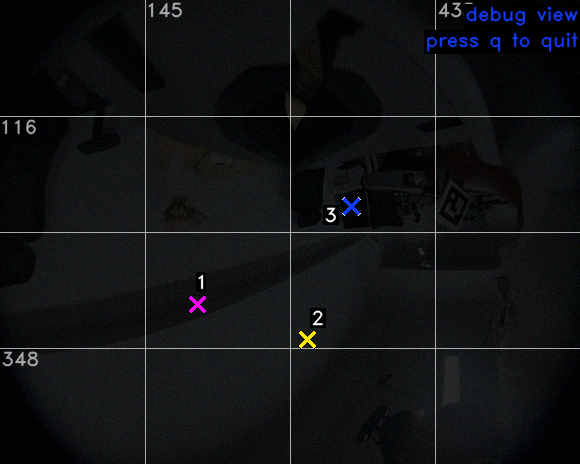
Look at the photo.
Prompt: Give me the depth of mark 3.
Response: Close to 1.750 meters.

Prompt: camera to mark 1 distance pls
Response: I'd say 0.643 meters.

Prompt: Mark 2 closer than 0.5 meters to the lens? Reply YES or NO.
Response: NO

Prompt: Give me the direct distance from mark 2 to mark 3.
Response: 1.643 meters or so.

